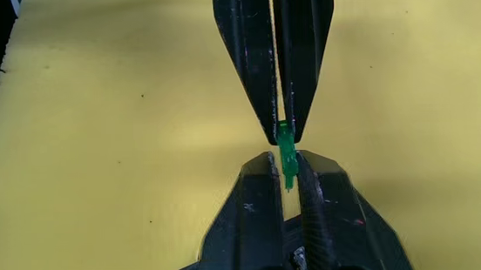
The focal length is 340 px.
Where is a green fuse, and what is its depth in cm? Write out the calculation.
Pixel: (290, 166)
Edges: (282, 121), (292, 184)
Size in pixels = sqrt((292 - 282)**2 + (184 - 121)**2) = 64 px
Physical size ~ 1.8 cm
Depth = focal length * physical size / size in pixels = 340 * 1.8 / 64 = 9.6 cm
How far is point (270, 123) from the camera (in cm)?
9.4
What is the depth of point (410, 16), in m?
0.225
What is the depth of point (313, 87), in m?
0.097
